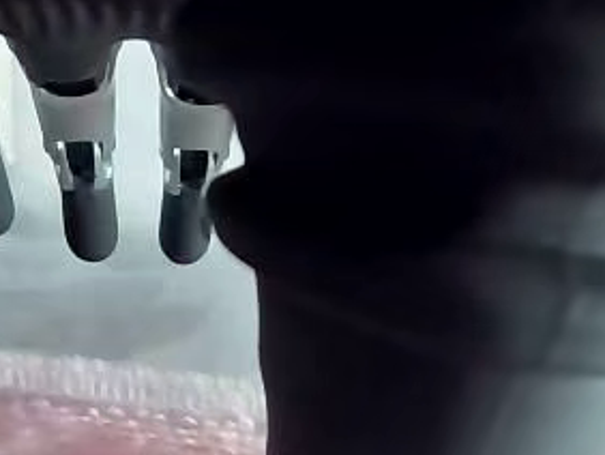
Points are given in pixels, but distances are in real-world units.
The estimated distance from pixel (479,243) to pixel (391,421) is 1.6 cm.
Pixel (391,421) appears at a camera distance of 5.3 cm.
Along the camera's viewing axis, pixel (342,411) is 5.5 cm out.
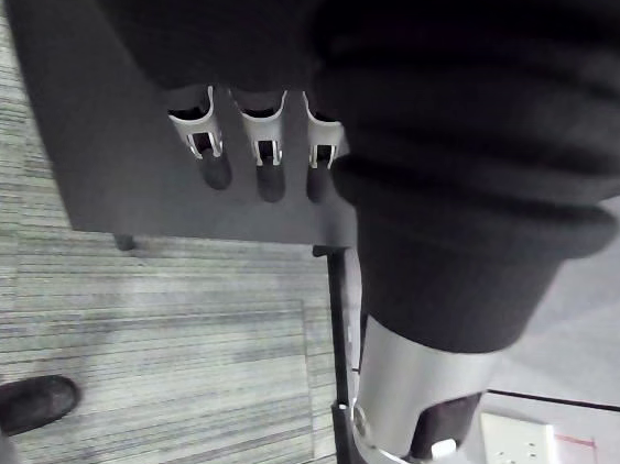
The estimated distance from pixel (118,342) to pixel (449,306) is 63.6 cm.
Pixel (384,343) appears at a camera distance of 7.3 cm.
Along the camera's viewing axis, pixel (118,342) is 57.1 cm out.
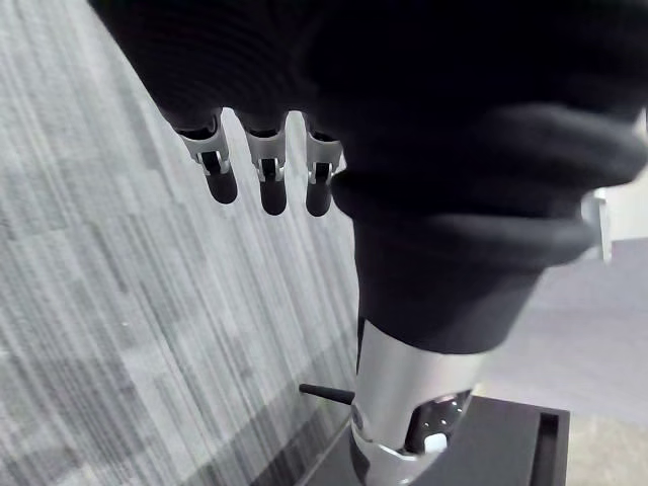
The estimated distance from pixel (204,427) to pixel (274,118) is 77.6 cm.
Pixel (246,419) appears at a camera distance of 75.7 cm.
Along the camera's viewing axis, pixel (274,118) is 8.7 cm out.
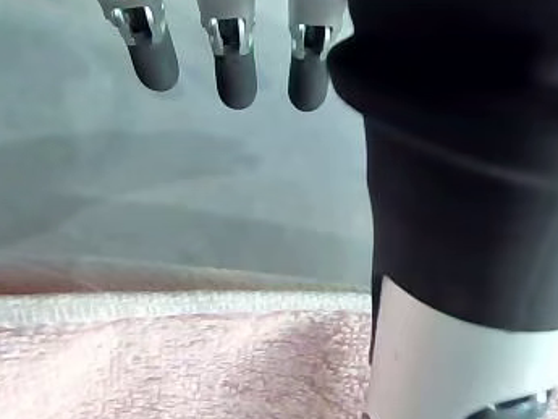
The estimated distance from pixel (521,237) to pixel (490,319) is 1.4 cm.
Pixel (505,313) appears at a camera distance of 6.1 cm.
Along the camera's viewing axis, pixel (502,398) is 6.8 cm out.
